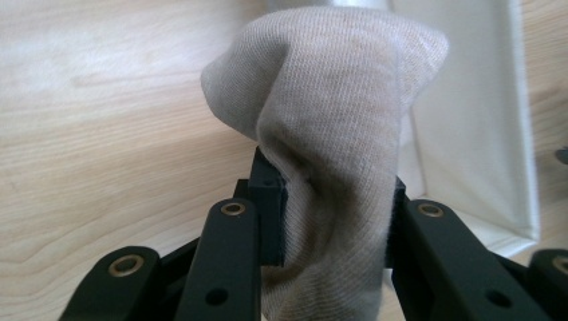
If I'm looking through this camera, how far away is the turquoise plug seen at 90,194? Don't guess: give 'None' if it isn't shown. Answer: None
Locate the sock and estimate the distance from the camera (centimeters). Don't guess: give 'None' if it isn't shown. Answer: 335,121, 7 cm
